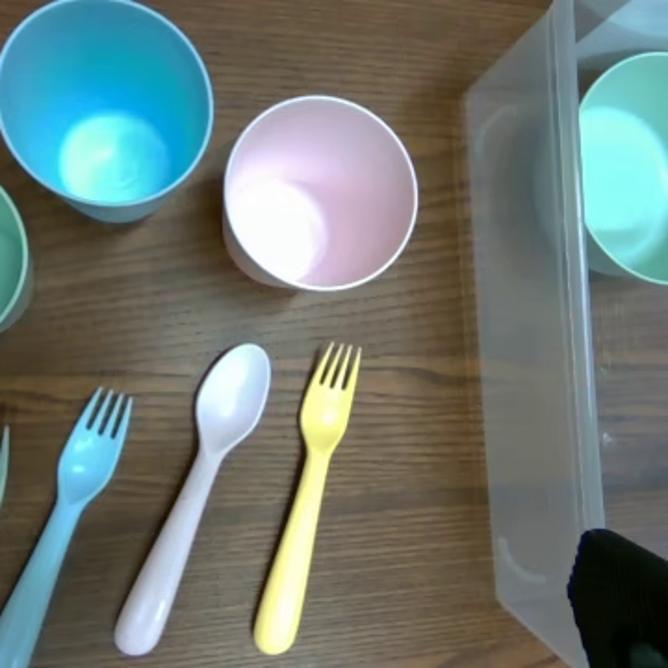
Measured sideways from the fingers, the position of the pale pink bowl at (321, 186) is 0.8 in to the right.
The off-center distance of the yellow fork from the gripper centerline is 1.1 in to the right.
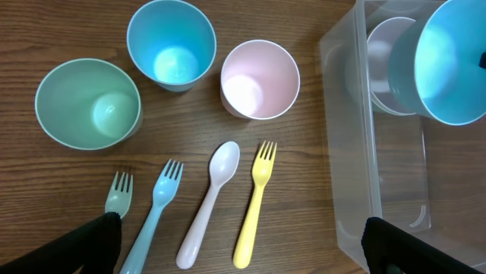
Measured sideways from the fingers, the position of the white spoon is 0.9 in to the left.
The off-center distance of the yellow fork from the gripper centerline is 1.1 in to the right.
